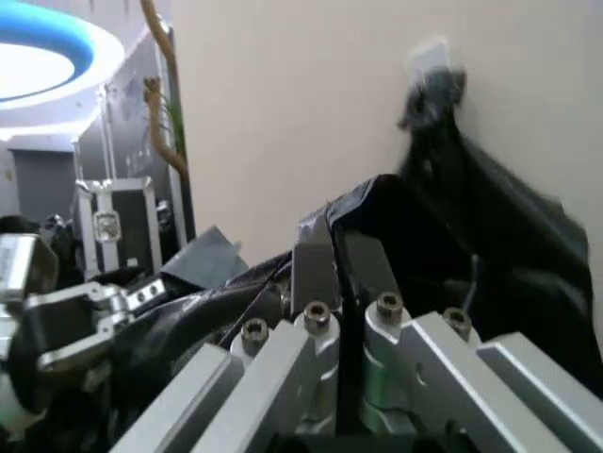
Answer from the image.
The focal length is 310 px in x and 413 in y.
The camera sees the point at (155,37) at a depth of 1.360 m.
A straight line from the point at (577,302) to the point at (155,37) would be 1.561 m long.
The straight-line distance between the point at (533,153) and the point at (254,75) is 0.468 m.
